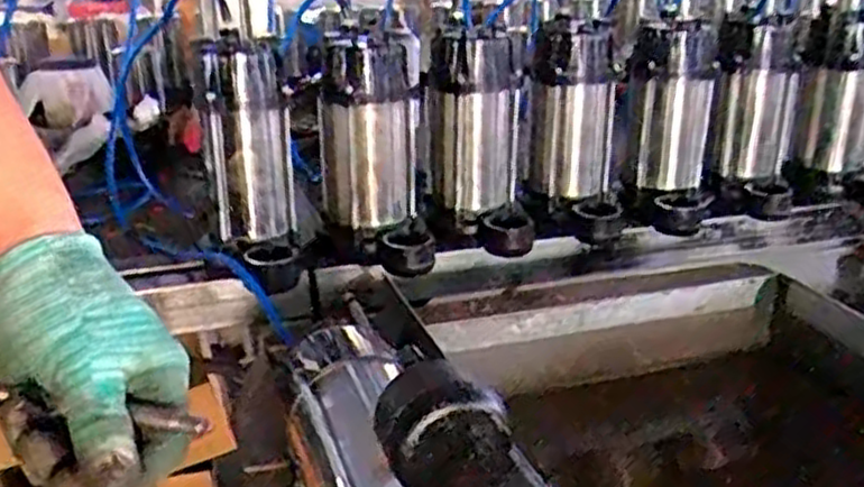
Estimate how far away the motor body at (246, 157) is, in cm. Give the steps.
Opposite edges: (234, 40), (260, 243)
Physical span ≈ 20.2 cm
Apparent span = √((260 - 234)² + (243 - 40)²) = 205 px
Focal length ≈ 830 px
Depth = focal length · physical span / apparent span = 830 · 20.2 / 205 = 81.8 cm
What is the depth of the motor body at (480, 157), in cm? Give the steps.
Opposite edges: (481, 29), (488, 252)
Physical span ≈ 25.0 cm
Apparent span = √((488 - 481)² + (252 - 29)²) = 223 px
Depth = focal length · physical span / apparent span = 830 · 25.0 / 223 = 93.0 cm
